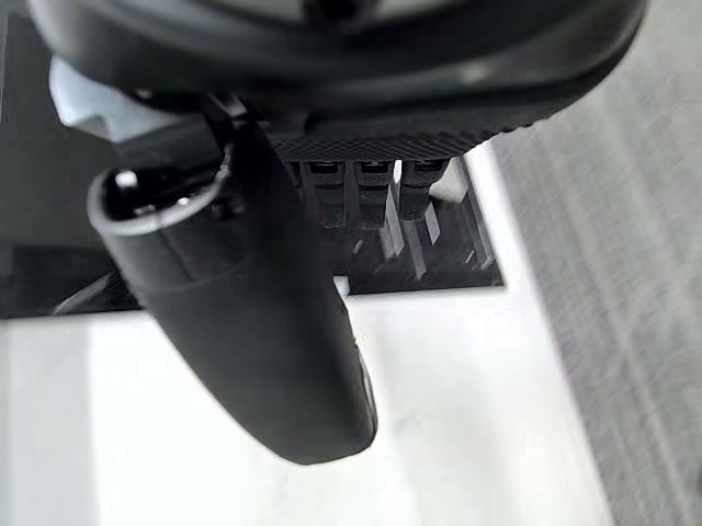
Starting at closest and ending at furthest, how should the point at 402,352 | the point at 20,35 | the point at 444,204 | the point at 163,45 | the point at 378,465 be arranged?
the point at 163,45, the point at 20,35, the point at 378,465, the point at 402,352, the point at 444,204

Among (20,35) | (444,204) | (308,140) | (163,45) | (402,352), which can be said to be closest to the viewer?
(163,45)

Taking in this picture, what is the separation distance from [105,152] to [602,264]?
25.98 inches

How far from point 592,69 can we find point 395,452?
286 millimetres

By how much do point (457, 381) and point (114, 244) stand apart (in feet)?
1.228

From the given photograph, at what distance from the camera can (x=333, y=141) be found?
0.073 meters

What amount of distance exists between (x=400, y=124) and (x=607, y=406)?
67.0 centimetres

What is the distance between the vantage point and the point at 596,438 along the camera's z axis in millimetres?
541

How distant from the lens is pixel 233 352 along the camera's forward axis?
0.183 ft

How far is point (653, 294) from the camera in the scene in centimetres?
49.4

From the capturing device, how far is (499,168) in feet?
2.241

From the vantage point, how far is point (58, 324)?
157 millimetres

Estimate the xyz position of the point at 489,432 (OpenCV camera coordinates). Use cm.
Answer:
(15.1, 18.5, 36.9)

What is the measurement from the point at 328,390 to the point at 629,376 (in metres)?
0.640

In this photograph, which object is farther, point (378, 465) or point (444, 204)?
point (444, 204)

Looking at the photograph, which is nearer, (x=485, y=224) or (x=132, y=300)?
(x=132, y=300)

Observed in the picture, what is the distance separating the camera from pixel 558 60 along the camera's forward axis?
45mm

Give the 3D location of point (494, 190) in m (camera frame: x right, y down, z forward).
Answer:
(0.286, -0.160, 0.677)

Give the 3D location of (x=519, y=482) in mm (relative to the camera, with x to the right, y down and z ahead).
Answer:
(188, 246, 376)

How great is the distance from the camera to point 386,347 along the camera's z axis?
12.18 inches

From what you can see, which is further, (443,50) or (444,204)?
(444,204)

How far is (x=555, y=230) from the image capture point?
1.966 ft

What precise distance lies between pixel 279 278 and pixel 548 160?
0.706 metres
